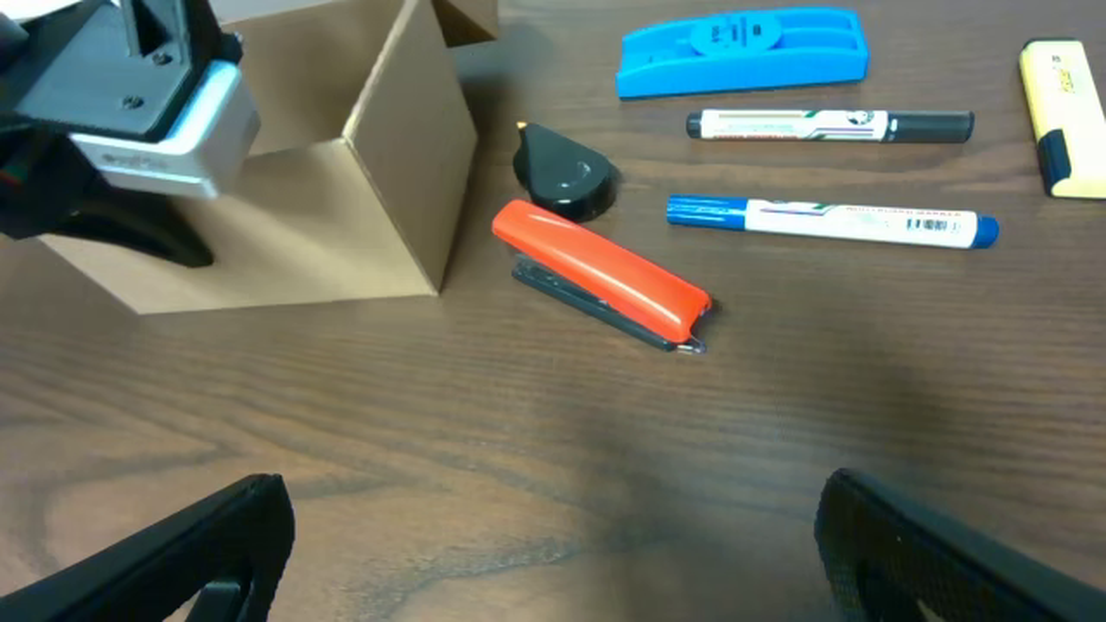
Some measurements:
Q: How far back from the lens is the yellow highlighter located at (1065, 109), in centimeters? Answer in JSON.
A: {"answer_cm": 26.5}
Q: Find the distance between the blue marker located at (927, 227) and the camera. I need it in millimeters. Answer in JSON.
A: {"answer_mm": 238}
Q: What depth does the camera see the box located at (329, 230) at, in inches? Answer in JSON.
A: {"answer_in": 10.0}
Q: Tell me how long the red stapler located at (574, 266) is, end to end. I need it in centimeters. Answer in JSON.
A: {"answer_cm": 10.0}
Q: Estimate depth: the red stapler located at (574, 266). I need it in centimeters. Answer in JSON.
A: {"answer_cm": 24.0}
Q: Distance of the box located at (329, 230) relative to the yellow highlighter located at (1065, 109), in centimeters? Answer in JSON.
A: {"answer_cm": 35.1}
